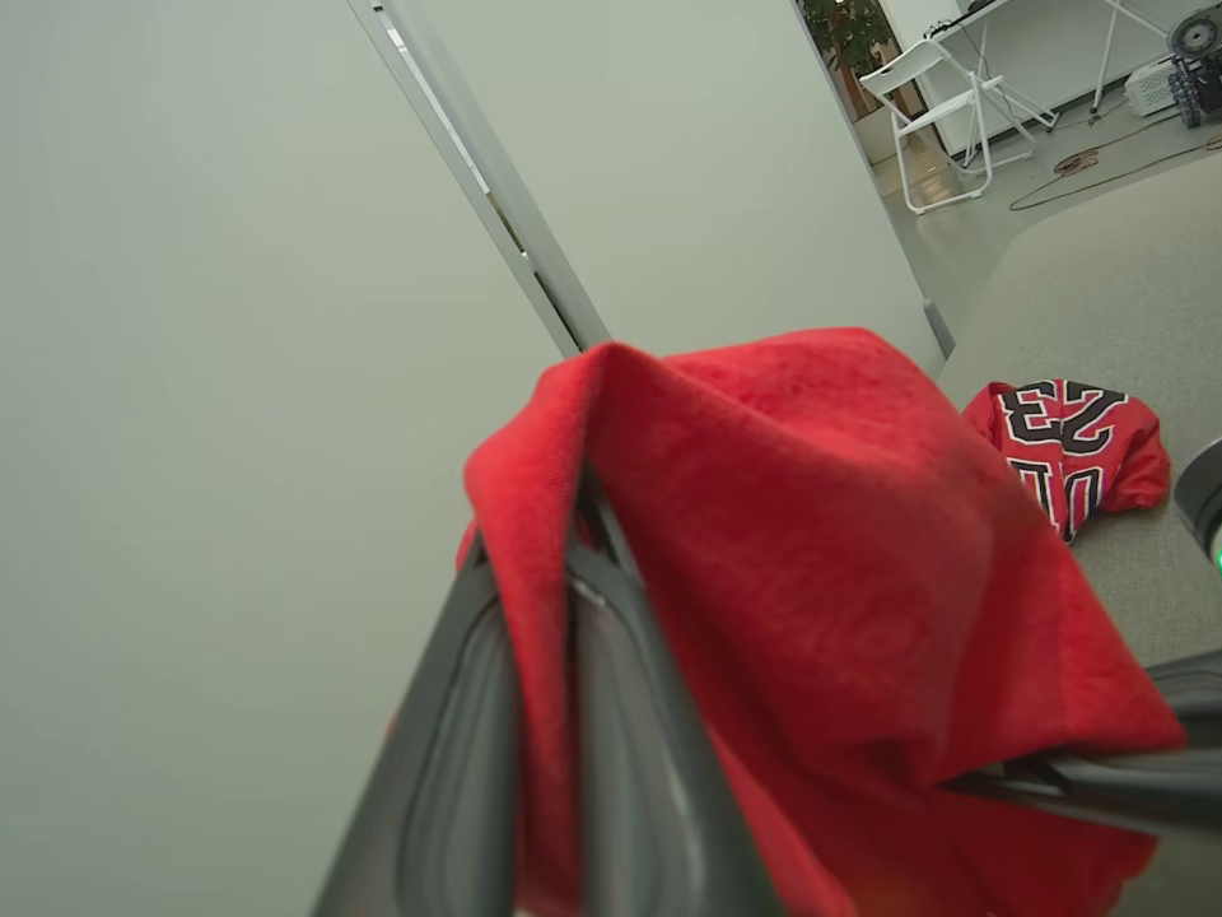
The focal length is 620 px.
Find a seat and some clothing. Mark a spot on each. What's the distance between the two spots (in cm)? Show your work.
Seat: pixel (927, 55), depth ≈ 292.7 cm
Clothing: pixel (1073, 431), depth ≈ 47.4 cm
Difference across the image ≈ 235.9 cm
Depth difference = 292.7 − 47.4 = 245.3 cm
Total distance = √(difference across the image² + depth difference²) = √(235.9² + 245.3²) = 340.3 cm
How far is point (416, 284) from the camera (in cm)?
63.9
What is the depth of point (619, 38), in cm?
89.4
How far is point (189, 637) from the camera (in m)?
0.47
